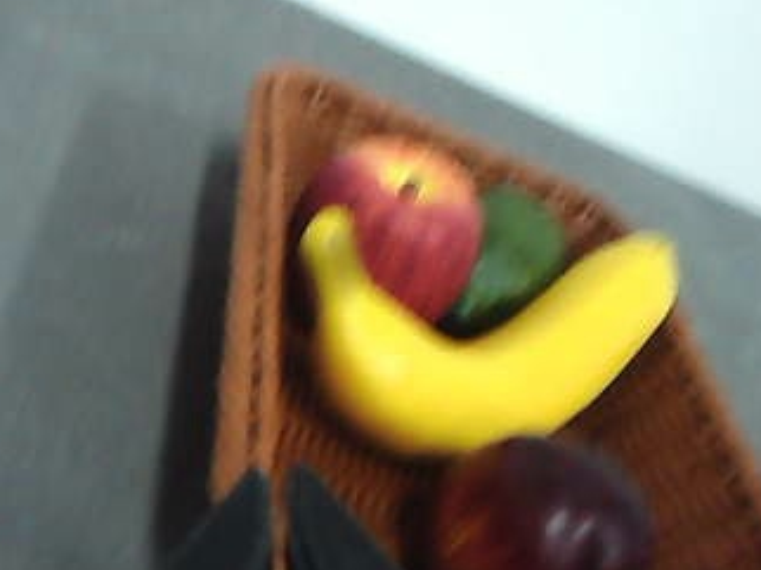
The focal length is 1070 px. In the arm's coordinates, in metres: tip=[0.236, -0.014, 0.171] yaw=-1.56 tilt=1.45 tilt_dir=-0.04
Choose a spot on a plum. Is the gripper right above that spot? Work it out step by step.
Plum: at (540, 535)
Spot straight below the gripper: below the image
Offset right in the image ≈ 0.117 m
Offset up in the image ≈ 0.131 m
Image right, in the arm's axes = (cos(yaw), sin(yaw)) = (cos(-1.56), sin(-1.56)) = (0.011, -1.000)
Image up, in the arm's axes = (-sin(yaw), cos(yaw)) = (1.000, 0.011)
Move = offset right · image right + offset up · image up = 0.117 · (0.011, -1.000) + 0.131 · (1.000, 0.011) = (0.132, -0.116) m
Goal = tip + move = (0.236, -0.014) + (0.132, -0.116) = (0.368, -0.130) m
Length of the move = √(0.132² + (-0.116)²) = 0.176 m
Lined up (within 0.02 m)? 0.176 ≥ 0.02, so no
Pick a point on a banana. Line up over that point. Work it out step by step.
Banana: at (499, 358)
Spot straight below the gripper: below the image
Offset right in the image ≈ 0.118 m
Offset up in the image ≈ 0.210 m
Image right, in the arm's axes = (cos(yaw), sin(yaw)) = (cos(-1.56), sin(-1.56)) = (0.011, -1.000)
Image up, in the arm's axes = (-sin(yaw), cos(yaw)) = (1.000, 0.011)
Move = offset right · image right + offset up · image up = 0.118 · (0.011, -1.000) + 0.210 · (1.000, 0.011) = (0.211, -0.116) m
Goal = tip + move = (0.236, -0.014) + (0.211, -0.116) = (0.447, -0.130) m
Length of the move = √(0.211² + (-0.116)²) = 0.241 m
Lined up to begin with (within 0.02 m)? 0.241 ≥ 0.02, so no
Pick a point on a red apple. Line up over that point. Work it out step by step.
Red apple: at (400, 214)
Spot straight below the gripper: below the image
Offset right in the image ≈ 0.071 m
Offset up in the image ≈ 0.237 m
Image right, in the arm's axes = (cos(yaw), sin(yaw)) = (cos(-1.56), sin(-1.56)) = (0.011, -1.000)
Image up, in the arm's axes = (-sin(yaw), cos(yaw)) = (1.000, 0.011)
Move = offset right · image right + offset up · image up = 0.071 · (0.011, -1.000) + 0.237 · (1.000, 0.011) = (0.238, -0.068) m
Goal = tip + move = (0.236, -0.014) + (0.238, -0.068) = (0.474, -0.082) m
Length of the move = √(0.238² + (-0.068)²) = 0.248 m
Lined up to begin with (within 0.02 m)? 0.248 ≥ 0.02, so no
